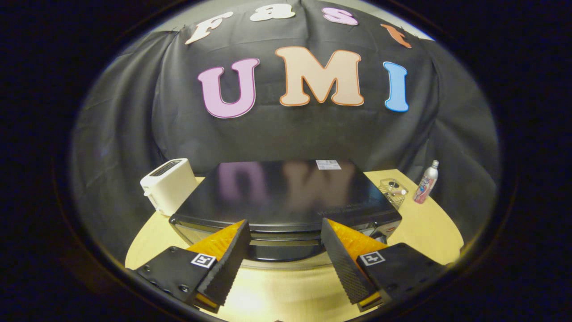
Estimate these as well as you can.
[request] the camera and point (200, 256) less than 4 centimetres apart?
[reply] nope
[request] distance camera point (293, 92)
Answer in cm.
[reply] roughly 51.2 centimetres
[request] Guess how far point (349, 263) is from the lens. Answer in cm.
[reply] roughly 6.4 centimetres
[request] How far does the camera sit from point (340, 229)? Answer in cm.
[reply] roughly 11.8 centimetres
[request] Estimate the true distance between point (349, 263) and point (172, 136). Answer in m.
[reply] roughly 0.942 metres
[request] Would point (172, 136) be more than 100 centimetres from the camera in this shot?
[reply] nope
